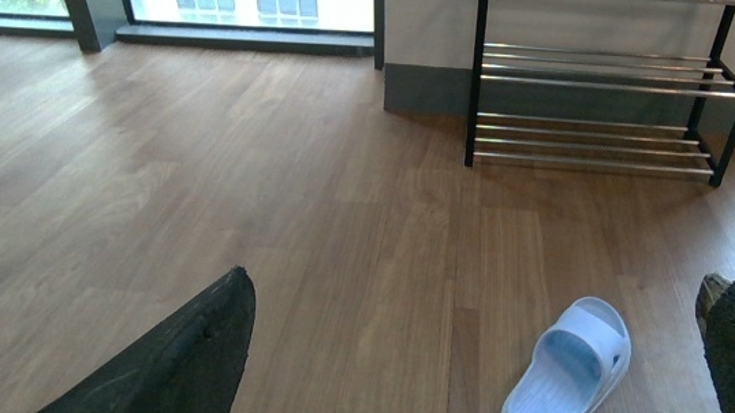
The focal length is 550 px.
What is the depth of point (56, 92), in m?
1.390
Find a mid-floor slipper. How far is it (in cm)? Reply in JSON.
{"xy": [581, 356], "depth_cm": 65.6}
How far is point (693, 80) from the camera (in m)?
1.173
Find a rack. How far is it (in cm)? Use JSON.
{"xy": [499, 137], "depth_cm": 119.0}
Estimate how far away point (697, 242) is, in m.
0.891
